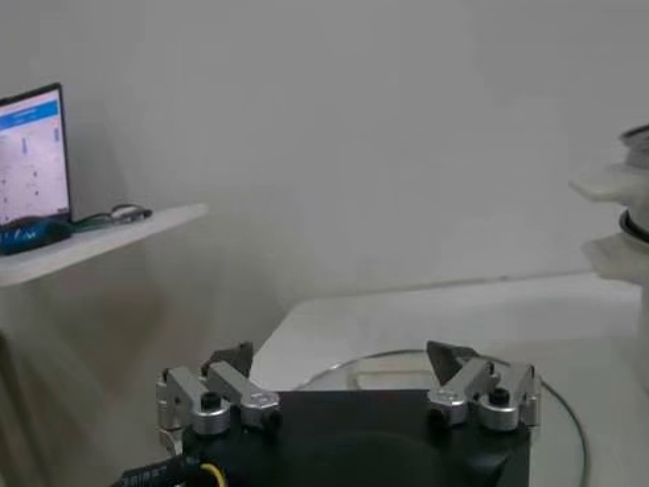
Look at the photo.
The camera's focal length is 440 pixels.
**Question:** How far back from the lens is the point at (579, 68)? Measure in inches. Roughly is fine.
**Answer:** 23 in

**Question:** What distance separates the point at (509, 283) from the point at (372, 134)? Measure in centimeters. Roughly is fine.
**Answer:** 32 cm

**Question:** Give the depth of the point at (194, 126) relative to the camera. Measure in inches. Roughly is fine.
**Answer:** 30 in

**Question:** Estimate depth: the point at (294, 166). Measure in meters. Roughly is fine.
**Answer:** 0.74 m

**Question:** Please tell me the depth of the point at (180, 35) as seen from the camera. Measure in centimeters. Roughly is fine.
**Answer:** 74 cm

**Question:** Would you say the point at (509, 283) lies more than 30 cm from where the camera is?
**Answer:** yes

